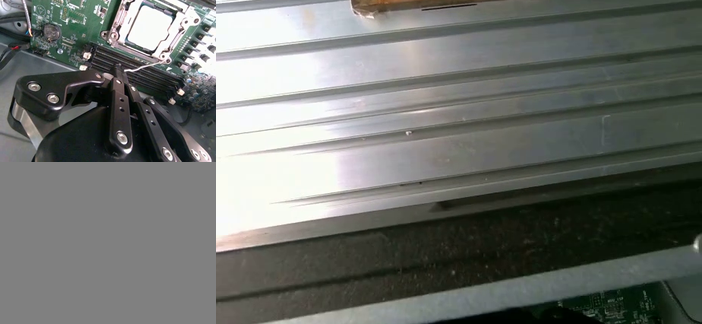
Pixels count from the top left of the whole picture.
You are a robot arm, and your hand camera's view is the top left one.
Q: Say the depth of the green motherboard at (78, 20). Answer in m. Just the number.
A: 0.168
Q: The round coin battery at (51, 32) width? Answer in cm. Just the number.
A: 2.3
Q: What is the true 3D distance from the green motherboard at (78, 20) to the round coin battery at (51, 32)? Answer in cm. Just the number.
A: 3.9
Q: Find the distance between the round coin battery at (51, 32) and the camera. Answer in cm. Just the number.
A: 17.4
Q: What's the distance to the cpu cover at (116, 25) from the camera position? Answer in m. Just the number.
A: 0.161
